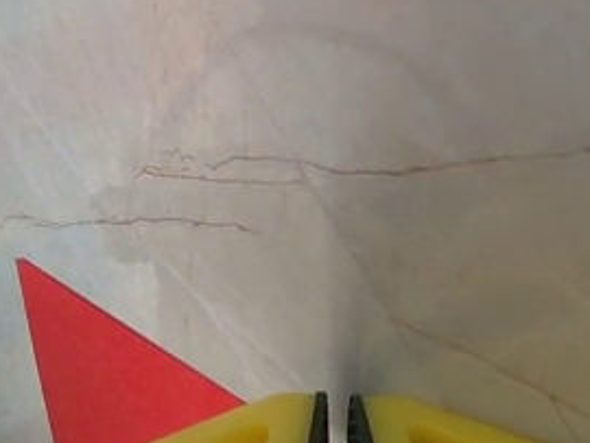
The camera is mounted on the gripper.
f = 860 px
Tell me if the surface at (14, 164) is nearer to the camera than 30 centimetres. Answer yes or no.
yes
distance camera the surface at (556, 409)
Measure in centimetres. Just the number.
7.6
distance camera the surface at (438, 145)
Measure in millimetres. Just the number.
74
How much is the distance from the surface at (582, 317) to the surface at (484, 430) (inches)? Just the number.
0.6
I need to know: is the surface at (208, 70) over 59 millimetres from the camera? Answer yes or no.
yes
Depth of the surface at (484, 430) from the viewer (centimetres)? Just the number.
8.1
